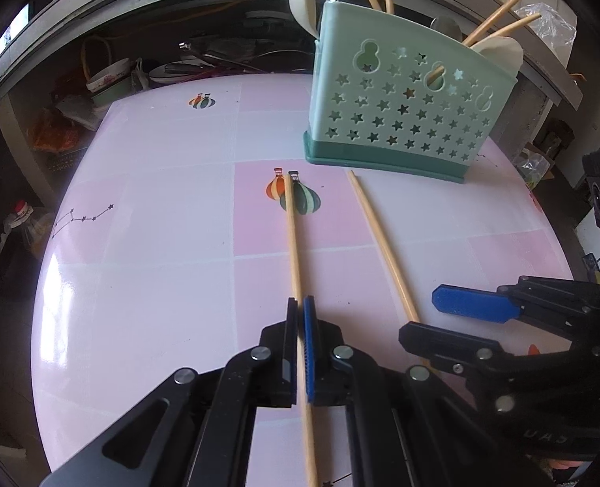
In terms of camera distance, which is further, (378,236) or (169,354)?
(378,236)

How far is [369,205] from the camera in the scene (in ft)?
0.605

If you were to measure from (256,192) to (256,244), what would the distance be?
0.156 ft

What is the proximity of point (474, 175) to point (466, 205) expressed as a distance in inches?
3.09

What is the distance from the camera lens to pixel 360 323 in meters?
0.132

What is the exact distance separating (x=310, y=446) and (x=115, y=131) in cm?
38.2

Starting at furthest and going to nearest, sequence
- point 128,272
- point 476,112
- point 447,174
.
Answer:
point 447,174 > point 476,112 > point 128,272

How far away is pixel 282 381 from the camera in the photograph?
7.0cm

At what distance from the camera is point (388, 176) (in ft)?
0.694

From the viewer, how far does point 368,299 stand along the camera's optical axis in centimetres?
14.2

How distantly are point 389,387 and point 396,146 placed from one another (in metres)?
0.196

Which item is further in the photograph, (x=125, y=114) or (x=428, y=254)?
(x=125, y=114)

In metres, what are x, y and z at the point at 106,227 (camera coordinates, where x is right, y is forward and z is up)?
(-0.153, 0.148, 0.014)

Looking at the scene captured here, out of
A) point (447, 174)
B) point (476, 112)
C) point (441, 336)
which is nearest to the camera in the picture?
point (441, 336)

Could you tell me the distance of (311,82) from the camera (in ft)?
1.096

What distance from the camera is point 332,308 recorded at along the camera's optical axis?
13.7cm

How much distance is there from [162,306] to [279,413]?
90mm

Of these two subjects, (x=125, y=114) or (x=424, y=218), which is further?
(x=125, y=114)

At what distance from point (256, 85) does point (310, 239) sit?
0.287m

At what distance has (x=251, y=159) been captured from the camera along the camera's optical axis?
20.5cm

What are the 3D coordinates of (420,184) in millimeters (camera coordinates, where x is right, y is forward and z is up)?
(118, 212, 58)

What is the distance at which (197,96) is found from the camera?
281 millimetres

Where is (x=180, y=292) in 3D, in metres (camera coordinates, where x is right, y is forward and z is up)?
(-0.071, 0.132, -0.029)
